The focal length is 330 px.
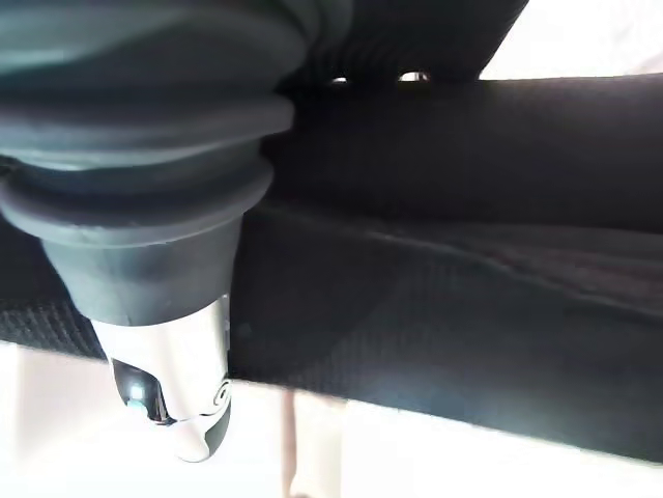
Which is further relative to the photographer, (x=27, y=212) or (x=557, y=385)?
(x=557, y=385)

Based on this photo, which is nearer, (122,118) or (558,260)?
(122,118)

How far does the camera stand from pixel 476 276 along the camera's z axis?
3.50 inches

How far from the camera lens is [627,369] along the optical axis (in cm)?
8.4

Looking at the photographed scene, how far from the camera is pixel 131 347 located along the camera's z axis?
3.03 inches

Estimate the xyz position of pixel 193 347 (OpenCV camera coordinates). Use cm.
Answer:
(-3.1, 2.1, 8.1)

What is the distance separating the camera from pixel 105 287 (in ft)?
0.216

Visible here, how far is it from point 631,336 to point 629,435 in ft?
0.093

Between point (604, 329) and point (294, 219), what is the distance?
3.44 inches

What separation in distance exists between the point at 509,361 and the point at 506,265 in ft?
0.088

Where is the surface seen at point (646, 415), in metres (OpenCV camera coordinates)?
(0.089, 0.041, 0.086)

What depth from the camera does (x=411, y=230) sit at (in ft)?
0.300

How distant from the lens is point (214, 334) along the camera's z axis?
8.5cm

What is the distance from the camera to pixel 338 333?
9.5 centimetres

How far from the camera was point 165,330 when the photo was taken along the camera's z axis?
0.075m

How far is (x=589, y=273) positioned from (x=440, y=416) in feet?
0.182

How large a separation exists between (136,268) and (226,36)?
4.3cm

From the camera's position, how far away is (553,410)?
0.293 feet

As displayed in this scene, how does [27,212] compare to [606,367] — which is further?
[606,367]

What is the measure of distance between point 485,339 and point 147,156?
91 mm

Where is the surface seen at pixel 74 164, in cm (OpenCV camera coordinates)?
(-3.7, -1.5, 4.9)
